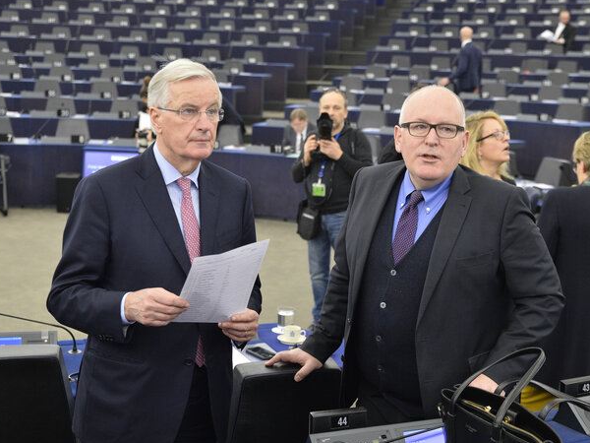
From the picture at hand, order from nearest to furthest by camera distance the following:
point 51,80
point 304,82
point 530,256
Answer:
point 530,256, point 51,80, point 304,82

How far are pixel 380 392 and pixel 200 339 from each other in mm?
480

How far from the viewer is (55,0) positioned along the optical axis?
16985 mm

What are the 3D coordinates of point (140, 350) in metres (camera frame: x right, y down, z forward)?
(-0.38, 0.32, 1.89)

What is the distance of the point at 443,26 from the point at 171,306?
14.4 m

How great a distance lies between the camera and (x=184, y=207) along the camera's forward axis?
77.3 inches

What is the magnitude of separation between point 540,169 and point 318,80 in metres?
8.04

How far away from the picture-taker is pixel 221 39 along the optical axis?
1460cm

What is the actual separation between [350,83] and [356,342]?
401 inches

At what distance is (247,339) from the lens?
1.96 meters

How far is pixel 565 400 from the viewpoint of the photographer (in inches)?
64.6

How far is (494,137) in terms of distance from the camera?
3084 mm

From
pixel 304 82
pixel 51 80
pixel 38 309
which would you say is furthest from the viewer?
pixel 304 82

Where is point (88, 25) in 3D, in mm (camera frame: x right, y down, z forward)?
(-4067, -3875, 15204)

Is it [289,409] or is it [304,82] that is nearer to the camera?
[289,409]

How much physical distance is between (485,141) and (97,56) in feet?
37.1

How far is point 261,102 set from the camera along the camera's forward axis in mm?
12082

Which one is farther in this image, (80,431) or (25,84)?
(25,84)

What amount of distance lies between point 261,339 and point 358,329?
134cm

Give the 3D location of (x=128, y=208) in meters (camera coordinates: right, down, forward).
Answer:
(-0.41, -0.03, 1.88)

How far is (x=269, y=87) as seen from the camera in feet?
41.7

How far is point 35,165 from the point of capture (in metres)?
8.20

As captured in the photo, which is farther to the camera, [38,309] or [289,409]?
[38,309]
